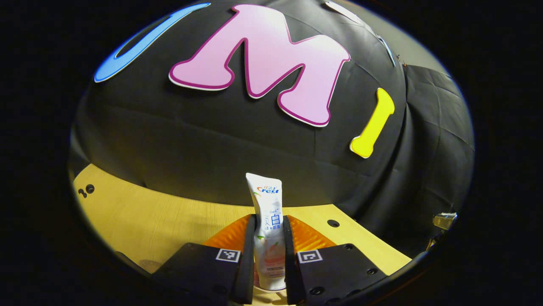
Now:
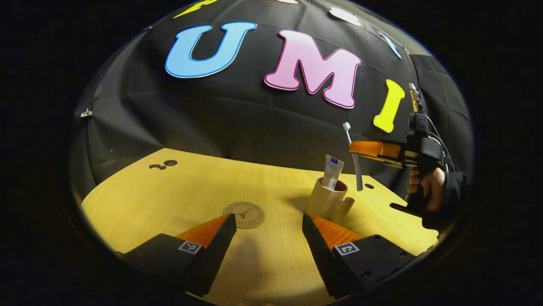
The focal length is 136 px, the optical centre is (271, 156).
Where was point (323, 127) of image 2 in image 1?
[270, 157]
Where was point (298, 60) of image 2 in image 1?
[243, 39]
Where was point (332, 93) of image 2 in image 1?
[294, 99]
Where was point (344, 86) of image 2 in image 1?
[317, 90]
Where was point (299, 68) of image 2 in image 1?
[241, 52]
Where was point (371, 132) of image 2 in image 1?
[343, 159]
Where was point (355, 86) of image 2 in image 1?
[335, 93]
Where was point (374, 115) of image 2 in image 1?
[352, 136]
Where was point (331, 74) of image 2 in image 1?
[300, 66]
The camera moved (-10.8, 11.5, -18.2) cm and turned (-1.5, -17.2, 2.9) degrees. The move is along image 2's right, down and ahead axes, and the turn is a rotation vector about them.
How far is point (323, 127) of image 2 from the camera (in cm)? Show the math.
Same point in image 1: (270, 157)
Lens distortion: too large to triangulate
Depth ≈ 47.9 cm
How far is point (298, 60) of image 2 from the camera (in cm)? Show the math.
Same point in image 1: (243, 39)
Lens distortion: too large to triangulate
Depth ≈ 35.1 cm
